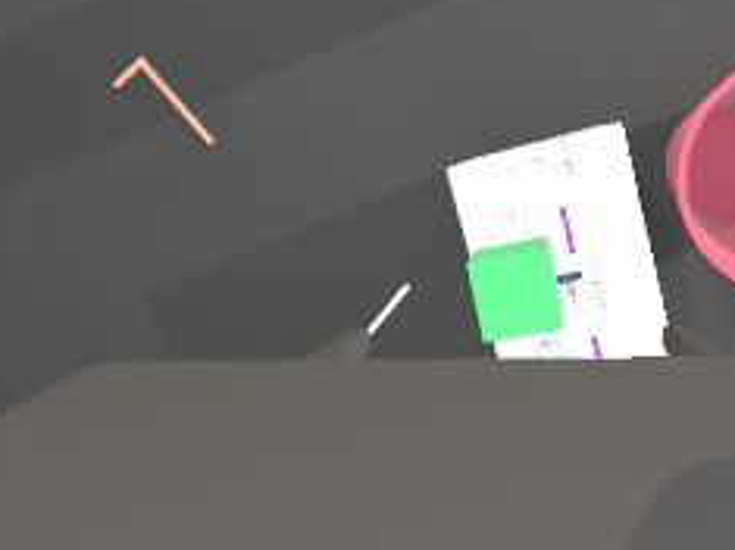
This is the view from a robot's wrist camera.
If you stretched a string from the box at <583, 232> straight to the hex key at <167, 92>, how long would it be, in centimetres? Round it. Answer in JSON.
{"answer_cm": 23}
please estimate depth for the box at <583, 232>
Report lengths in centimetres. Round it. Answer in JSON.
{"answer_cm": 23}
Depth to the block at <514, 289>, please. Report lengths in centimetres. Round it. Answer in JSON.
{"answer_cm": 21}
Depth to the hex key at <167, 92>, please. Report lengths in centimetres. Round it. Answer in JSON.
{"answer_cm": 35}
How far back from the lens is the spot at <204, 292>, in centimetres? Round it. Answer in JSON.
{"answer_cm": 38}
